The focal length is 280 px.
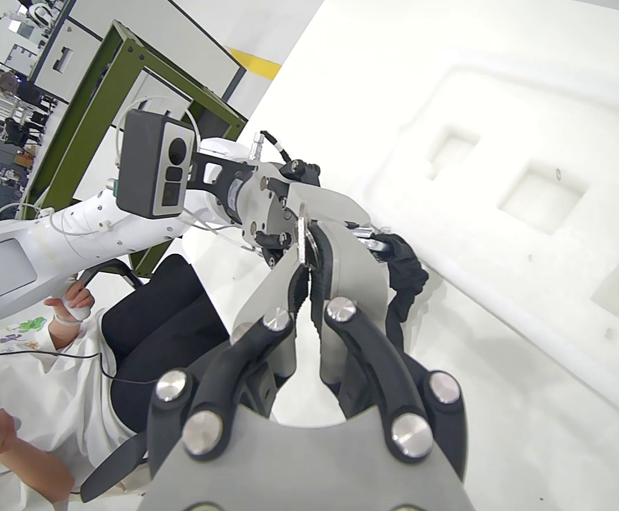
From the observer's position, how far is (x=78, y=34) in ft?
3.754

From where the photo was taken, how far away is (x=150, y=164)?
183 millimetres

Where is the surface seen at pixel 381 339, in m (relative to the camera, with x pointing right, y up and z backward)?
(0.020, -0.025, -0.082)

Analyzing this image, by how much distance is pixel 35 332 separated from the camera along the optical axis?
680mm

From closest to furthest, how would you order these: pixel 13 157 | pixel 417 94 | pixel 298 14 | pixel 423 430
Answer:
1. pixel 423 430
2. pixel 417 94
3. pixel 298 14
4. pixel 13 157

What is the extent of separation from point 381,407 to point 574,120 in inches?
11.85

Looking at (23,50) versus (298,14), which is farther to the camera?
(23,50)

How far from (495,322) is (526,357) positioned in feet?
0.122

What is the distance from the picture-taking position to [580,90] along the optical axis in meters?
0.218

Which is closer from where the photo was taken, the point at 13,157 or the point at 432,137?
the point at 432,137

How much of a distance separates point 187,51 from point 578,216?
1.960 meters

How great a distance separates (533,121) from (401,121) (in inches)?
5.00

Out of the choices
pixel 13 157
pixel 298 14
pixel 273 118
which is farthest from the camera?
pixel 13 157

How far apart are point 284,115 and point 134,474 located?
89.4cm

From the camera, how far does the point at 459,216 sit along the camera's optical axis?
0.830 feet

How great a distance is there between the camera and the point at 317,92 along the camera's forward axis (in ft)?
1.415

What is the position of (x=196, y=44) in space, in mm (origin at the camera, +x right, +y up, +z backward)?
(-665, 1216, -1515)

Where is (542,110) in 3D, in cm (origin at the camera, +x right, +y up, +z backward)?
(21.3, 13.2, -22.8)

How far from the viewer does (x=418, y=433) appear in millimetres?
61

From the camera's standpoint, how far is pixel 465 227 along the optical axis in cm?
24.8

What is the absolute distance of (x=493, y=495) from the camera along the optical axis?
22.8 centimetres

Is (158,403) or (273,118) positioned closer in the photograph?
(158,403)

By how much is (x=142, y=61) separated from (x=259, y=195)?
0.625m
